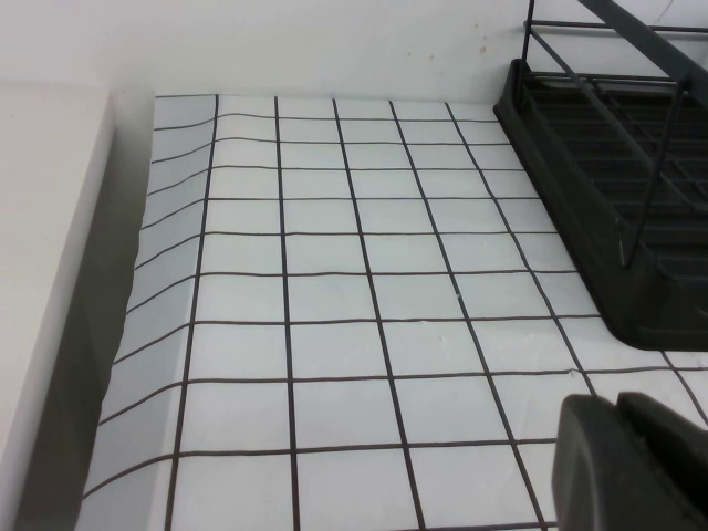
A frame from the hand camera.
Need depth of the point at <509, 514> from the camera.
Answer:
~26.9 cm
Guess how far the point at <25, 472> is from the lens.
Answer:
~27.9 cm
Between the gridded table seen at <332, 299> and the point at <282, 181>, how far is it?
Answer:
~12.3 cm
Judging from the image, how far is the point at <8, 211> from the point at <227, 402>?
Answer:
~19.9 cm
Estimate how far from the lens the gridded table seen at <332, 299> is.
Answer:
~35.9 cm
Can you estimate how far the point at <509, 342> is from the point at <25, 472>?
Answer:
~22.9 cm
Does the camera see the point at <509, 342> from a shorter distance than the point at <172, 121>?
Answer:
yes
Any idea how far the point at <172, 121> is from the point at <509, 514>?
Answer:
~37.8 cm
